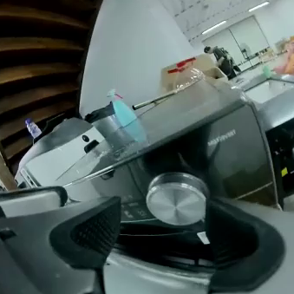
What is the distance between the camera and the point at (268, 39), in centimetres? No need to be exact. 353 cm
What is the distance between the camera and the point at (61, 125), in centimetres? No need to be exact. 72 cm
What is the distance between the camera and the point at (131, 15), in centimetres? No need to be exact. 110 cm
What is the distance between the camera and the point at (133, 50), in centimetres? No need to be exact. 131 cm
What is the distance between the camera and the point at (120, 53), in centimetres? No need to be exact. 135 cm
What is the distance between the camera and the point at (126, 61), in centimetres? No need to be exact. 138 cm
